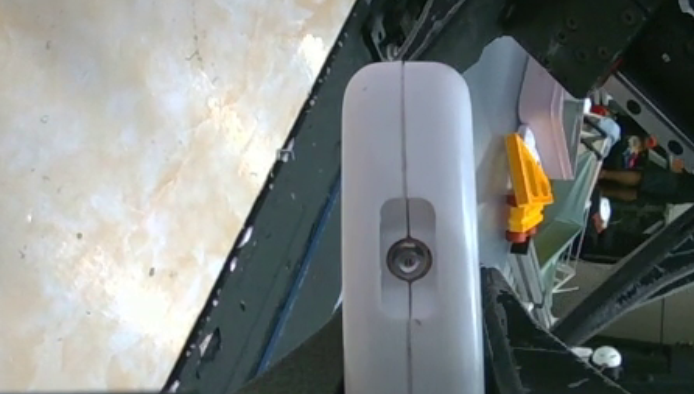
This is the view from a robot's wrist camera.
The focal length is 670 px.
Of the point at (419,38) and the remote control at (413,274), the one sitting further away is the point at (419,38).
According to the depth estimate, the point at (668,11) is 0.198 m from the camera.
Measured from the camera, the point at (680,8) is 0.193 m away.
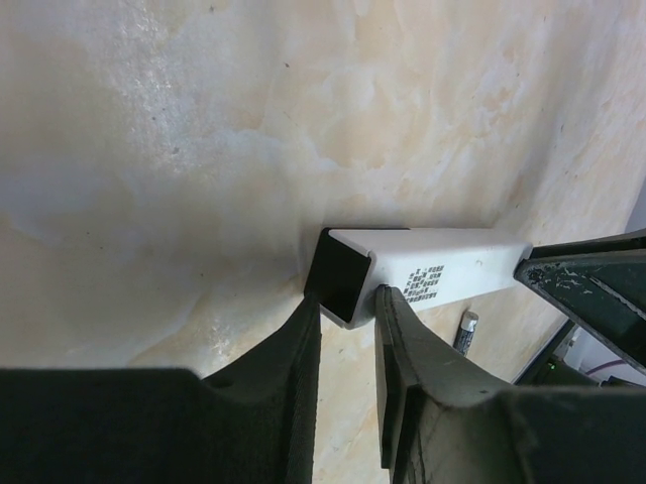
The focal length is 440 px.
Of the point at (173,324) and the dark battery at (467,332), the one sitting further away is the dark battery at (467,332).
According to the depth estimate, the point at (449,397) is 0.059 m from the camera.
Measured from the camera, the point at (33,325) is 0.100 m away.
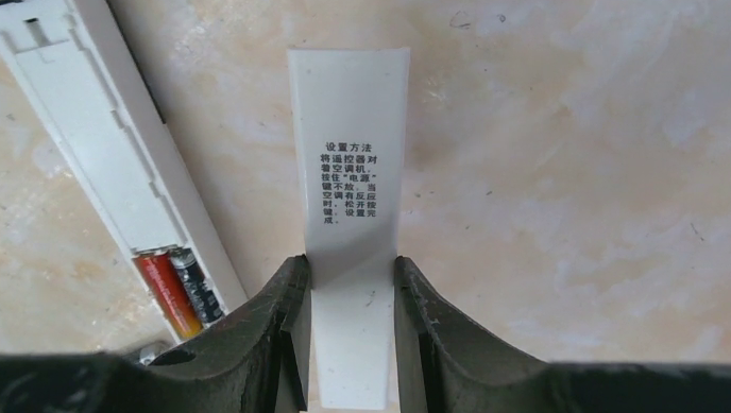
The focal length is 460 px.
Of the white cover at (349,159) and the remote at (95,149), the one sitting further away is the remote.
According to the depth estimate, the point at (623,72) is 0.160 m from the camera.
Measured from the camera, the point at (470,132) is 0.172 m away.
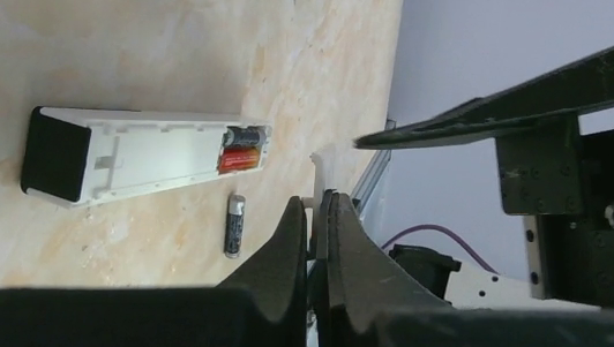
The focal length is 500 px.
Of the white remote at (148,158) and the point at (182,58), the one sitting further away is the point at (182,58).
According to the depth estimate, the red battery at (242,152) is 0.265 m from the camera.
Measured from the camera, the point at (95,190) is 0.165 m away.
